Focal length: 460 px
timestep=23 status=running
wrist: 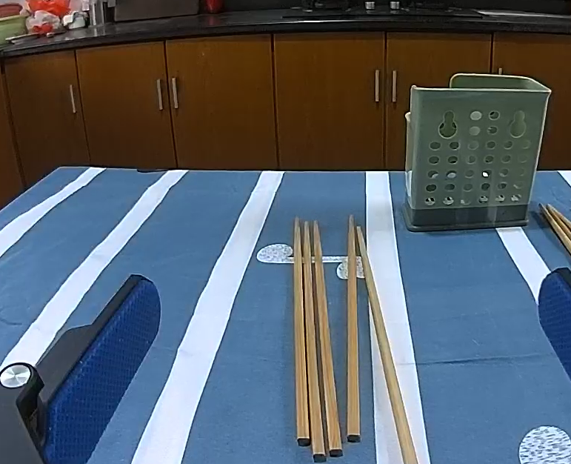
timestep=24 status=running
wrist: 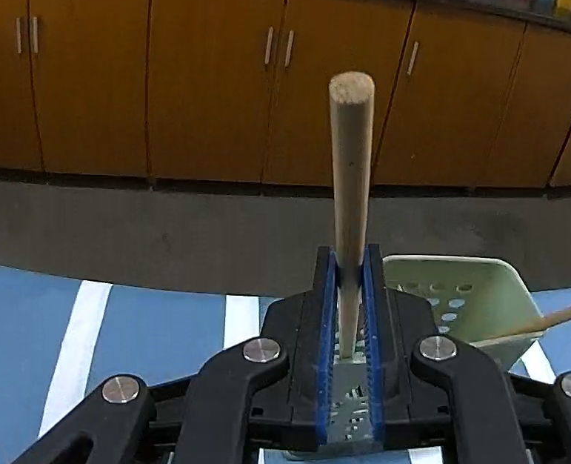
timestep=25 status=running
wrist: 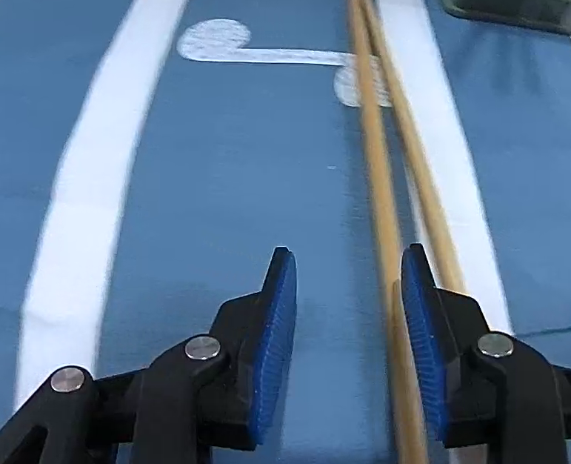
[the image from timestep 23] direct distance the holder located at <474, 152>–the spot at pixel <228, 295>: 25.0 cm
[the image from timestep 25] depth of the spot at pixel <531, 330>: 13.8 cm
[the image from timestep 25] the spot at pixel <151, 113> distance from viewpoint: 17.2 cm
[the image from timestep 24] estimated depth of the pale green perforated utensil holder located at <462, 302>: 26.4 cm
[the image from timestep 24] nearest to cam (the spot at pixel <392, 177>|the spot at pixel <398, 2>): the spot at pixel <398, 2>
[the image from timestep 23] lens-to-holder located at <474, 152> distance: 38.6 cm
